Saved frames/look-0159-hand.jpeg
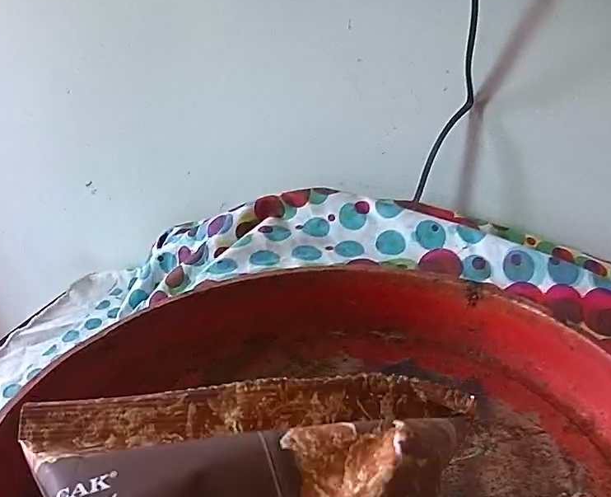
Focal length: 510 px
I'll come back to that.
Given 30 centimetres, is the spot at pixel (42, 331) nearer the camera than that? No.
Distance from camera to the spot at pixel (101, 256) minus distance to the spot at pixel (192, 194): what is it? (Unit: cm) 12.1 centimetres.
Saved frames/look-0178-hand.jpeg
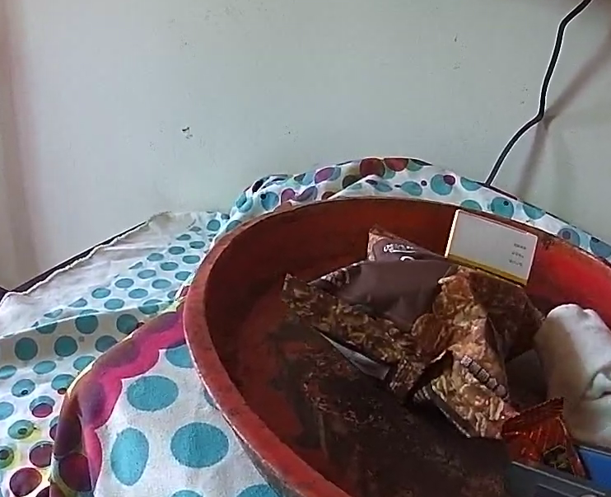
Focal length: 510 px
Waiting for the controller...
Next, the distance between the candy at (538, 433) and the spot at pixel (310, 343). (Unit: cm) 13.4 centimetres.
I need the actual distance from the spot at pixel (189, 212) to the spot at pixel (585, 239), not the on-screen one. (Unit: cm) 59.4 centimetres.
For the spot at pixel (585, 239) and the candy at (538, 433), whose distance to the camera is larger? The spot at pixel (585, 239).
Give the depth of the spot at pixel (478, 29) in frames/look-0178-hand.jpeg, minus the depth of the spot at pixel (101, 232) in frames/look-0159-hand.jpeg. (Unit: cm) -17.7 centimetres.
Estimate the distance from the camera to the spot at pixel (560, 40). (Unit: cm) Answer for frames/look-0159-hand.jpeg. 36.1 centimetres.
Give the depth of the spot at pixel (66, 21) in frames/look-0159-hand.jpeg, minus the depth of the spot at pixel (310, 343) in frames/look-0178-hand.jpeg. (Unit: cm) 28.6 centimetres.
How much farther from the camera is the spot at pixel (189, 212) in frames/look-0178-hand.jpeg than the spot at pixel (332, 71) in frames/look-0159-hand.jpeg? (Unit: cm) 35.4 centimetres.
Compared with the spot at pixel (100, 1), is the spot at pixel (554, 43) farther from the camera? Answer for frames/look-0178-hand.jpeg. No.
